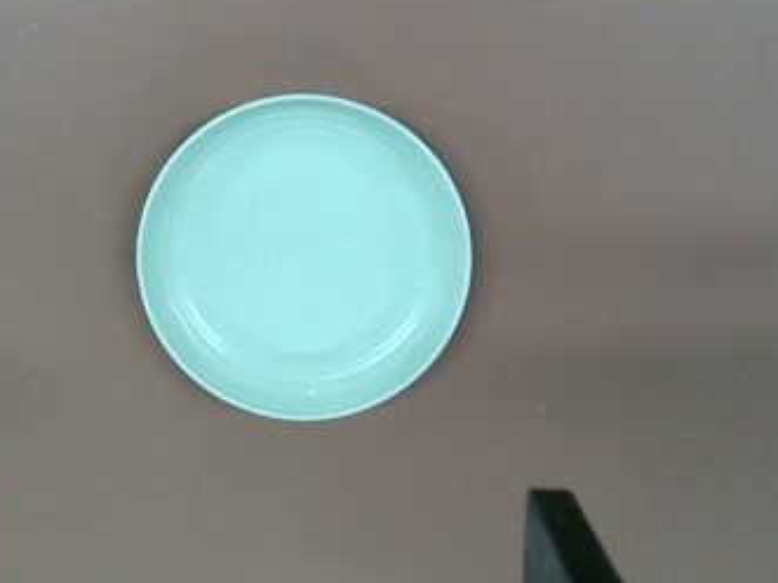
In the gripper's forward direction, the gap from the tips to the pale green plate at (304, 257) measures 39.5 cm.
